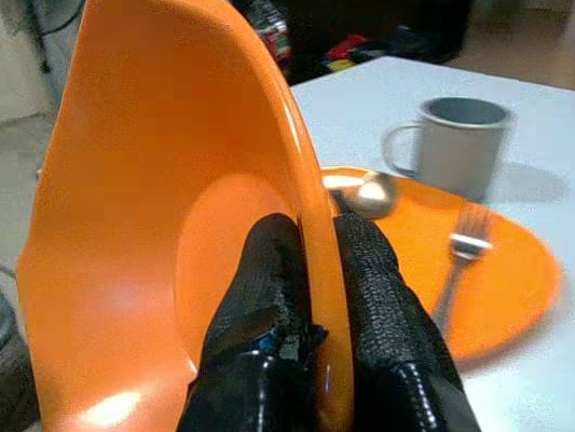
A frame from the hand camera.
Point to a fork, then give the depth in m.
<461, 258>, 0.354 m
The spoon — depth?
0.415 m
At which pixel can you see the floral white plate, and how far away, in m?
I can't answer that: there isn't a floral white plate in the photo.
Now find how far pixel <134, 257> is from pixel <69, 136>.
0.059 m
